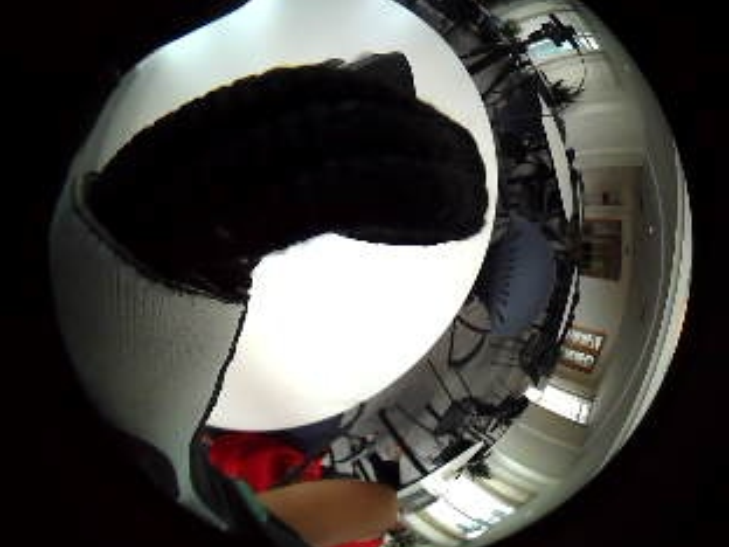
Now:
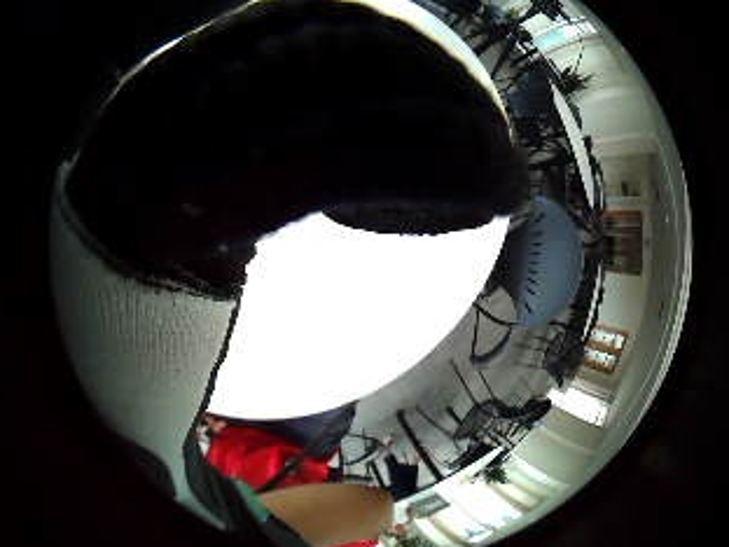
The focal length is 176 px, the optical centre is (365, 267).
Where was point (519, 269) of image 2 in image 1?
[495, 284]
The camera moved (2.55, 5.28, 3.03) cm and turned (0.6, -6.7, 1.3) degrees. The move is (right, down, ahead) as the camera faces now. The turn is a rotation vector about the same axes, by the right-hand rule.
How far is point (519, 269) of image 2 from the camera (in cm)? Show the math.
Same point in image 1: (495, 284)
Lens distortion: too large to triangulate
Estimated depth ≈ 50.3 cm
